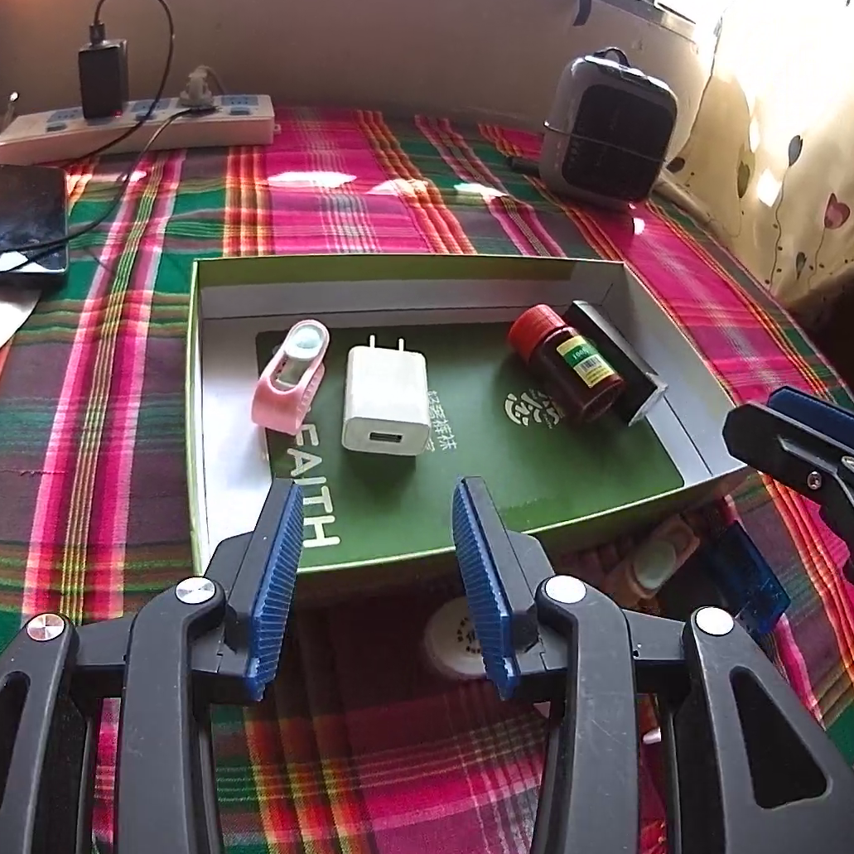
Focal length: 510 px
**Question:** If the robot picked up the box at pixel x=562, y=484, would it need to carry it left or right to reach the white charger? Return JSON.
**Answer:** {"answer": "left"}

**Question:** With the gripper fingers opening to 2 cm, is the white charger too wide to fit between them? Return JSON.
**Answer:** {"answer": true}

